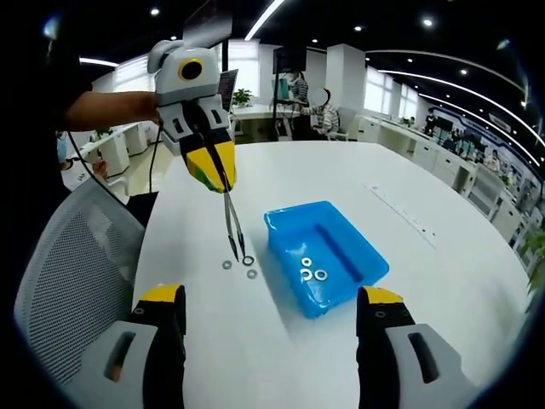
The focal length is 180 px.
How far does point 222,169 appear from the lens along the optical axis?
0.160 meters

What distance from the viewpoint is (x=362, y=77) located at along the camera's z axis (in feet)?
10.887

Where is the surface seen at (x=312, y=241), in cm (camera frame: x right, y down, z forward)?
(6.7, 5.7, 30.1)

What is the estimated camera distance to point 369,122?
267.8cm

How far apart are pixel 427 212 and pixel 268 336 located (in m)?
0.524

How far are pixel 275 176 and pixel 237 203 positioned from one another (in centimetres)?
16.0

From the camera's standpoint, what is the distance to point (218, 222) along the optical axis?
335 millimetres

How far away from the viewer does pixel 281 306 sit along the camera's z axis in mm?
207

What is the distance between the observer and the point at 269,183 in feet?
1.531

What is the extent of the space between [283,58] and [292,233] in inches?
76.31

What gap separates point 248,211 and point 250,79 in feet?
14.027

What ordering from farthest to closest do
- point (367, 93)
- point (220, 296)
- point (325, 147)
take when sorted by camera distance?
point (367, 93), point (325, 147), point (220, 296)

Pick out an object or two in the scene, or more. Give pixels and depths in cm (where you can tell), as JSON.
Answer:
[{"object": "container", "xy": [306, 261], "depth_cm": 26.4}, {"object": "tweezers", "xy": [232, 216]}]

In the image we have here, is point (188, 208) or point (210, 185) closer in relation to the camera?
point (210, 185)

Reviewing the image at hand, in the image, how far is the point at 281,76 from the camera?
5.136 ft

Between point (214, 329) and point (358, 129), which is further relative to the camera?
point (358, 129)

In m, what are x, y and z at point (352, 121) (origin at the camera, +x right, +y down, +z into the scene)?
(1.009, -1.121, 1.975)

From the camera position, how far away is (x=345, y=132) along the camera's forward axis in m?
2.071
